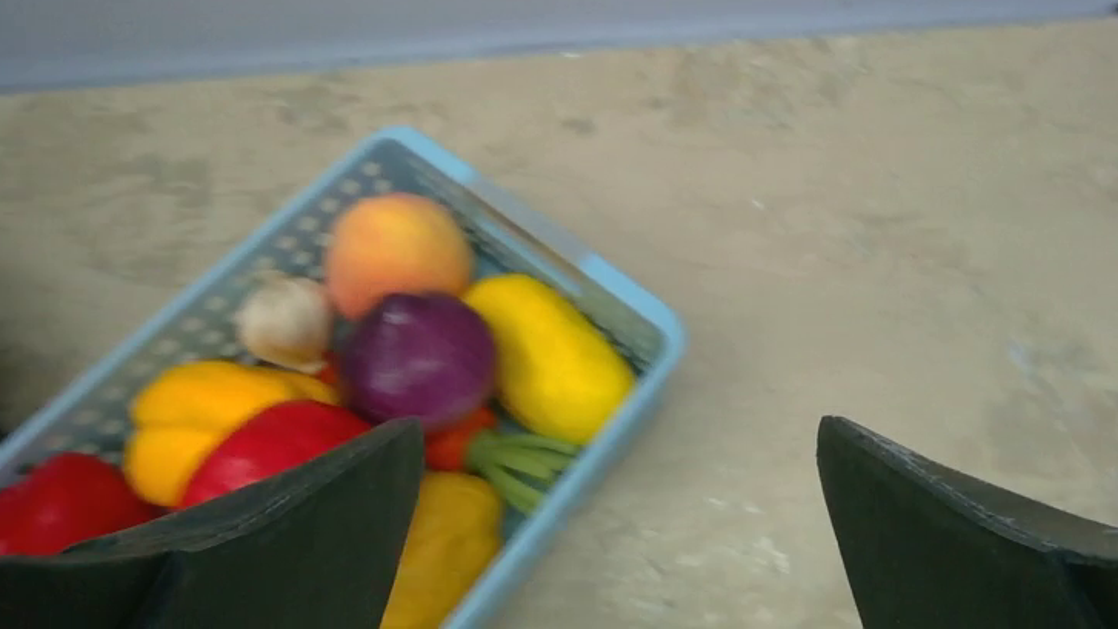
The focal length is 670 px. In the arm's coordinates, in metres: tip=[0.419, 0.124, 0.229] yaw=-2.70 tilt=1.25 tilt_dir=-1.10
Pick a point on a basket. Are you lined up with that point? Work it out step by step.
Basket: at (397, 160)
Going straight down, the gripper lands at: (651, 554)
Offset right in the image ≈ -0.135 m
Offset up in the image ≈ 0.197 m
Image right, in the arm's axes = (cos(yaw), sin(yaw)) = (cos(-2.70), sin(-2.70)) = (-0.904, -0.427)
Image up, in the arm's axes = (-sin(yaw), cos(yaw)) = (0.427, -0.904)
Move = offset right · image right + offset up · image up = -0.135 · (-0.904, -0.427) + 0.197 · (0.427, -0.904) = (0.206, -0.120) m
Goal = tip + move = (0.419, 0.124) + (0.206, -0.120) = (0.625, 0.004) m
Distance to move = √(0.206² + (-0.120)²) = 0.238 m
Lined up (within 0.02 m)? 0.238 ≥ 0.02, so no
